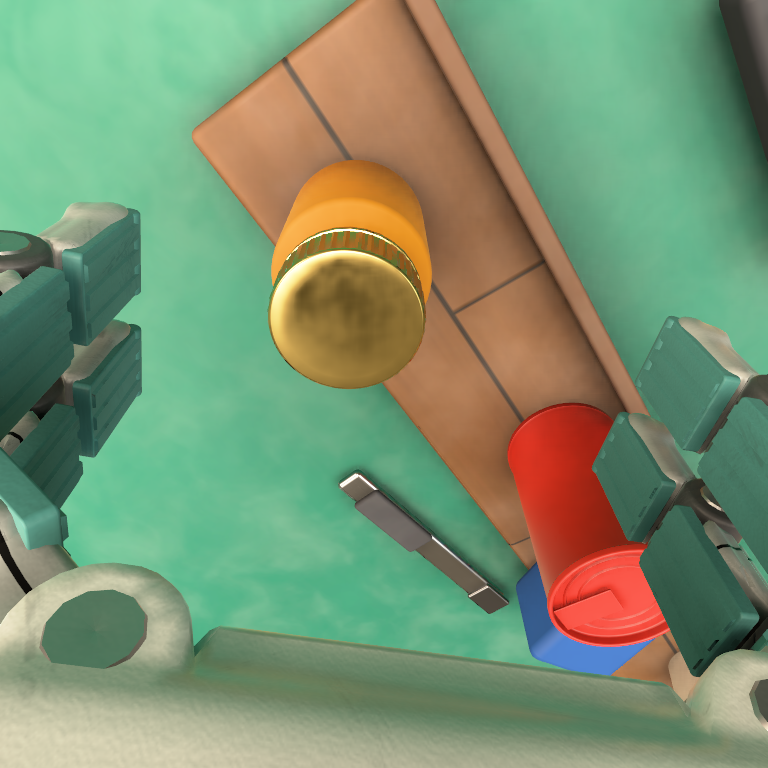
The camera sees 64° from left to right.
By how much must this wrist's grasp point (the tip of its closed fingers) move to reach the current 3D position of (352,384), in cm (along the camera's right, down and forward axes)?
(-1.2, 0.8, 3.8)

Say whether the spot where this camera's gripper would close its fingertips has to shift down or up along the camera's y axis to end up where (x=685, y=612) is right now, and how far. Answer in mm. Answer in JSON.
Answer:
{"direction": "down", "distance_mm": 53}

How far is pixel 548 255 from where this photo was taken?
23.6 centimetres

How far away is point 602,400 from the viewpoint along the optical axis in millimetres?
299

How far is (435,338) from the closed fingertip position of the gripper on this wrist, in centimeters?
13.4

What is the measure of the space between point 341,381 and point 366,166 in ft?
0.293

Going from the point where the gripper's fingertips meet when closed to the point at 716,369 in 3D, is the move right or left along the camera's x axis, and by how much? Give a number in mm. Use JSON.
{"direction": "right", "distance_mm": 65}

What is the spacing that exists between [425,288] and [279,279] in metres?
0.053

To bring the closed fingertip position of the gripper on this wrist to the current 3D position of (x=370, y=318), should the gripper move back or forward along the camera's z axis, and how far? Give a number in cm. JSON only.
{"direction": "forward", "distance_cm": 2.6}

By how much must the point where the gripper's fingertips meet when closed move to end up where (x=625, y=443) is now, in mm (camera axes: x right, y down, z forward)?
(57, 22, 2)

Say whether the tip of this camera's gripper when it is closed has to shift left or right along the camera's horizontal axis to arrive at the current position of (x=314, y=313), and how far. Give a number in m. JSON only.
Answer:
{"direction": "left", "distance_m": 0.022}

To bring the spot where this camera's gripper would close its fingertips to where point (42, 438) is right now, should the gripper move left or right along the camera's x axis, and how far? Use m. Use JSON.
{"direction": "left", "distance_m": 0.062}

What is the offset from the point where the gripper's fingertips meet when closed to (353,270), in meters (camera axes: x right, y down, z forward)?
(-0.011, -0.024, 0.018)

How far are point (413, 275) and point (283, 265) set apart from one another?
0.038m

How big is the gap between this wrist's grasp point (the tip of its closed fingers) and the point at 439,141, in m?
0.122

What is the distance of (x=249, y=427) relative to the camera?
1.058 feet

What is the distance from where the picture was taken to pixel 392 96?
225mm

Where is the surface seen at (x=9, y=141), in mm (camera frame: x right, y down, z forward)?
(-151, -98, 245)

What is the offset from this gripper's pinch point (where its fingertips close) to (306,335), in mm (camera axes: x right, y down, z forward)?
(-25, -7, 29)

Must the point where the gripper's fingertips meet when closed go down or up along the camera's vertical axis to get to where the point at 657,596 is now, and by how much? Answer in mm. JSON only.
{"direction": "down", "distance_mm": 53}
